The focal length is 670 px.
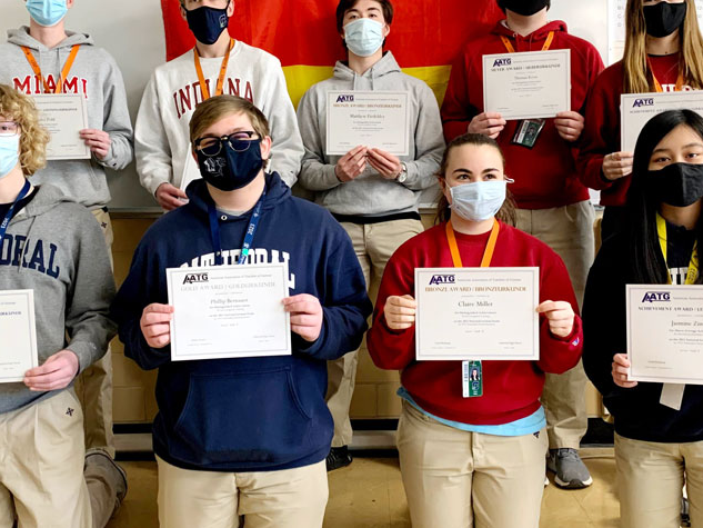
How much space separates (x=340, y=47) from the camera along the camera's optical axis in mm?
3428

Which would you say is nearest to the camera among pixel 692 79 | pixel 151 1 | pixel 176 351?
pixel 176 351

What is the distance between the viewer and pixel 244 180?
2.16m

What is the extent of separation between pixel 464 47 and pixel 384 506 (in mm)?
2156

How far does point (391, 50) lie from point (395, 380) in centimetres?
173

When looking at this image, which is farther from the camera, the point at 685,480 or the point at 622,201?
the point at 622,201

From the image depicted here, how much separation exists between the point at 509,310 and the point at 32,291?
1.50m

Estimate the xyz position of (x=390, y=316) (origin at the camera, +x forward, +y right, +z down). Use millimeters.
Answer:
(2157, 125, 167)

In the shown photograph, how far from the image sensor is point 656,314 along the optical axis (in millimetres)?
2014

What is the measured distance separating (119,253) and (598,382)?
244 centimetres

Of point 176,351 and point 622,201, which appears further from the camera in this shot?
point 622,201

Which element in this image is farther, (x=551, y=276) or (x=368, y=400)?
(x=368, y=400)

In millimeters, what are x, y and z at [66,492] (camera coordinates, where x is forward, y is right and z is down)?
(2311, -972, 778)

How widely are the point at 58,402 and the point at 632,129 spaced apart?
2.35 meters

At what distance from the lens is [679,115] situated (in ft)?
6.81

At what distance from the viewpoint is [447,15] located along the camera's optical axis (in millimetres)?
3392

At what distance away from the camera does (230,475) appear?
7.19ft

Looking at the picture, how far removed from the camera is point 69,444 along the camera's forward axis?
91.8 inches

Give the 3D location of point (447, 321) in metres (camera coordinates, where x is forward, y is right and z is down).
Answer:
(2.11, 0.30, 0.18)

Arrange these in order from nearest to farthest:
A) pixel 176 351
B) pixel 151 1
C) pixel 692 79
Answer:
pixel 176 351 → pixel 692 79 → pixel 151 1

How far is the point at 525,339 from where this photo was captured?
6.85 ft

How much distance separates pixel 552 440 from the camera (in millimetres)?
3100

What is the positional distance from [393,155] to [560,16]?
48.3 inches
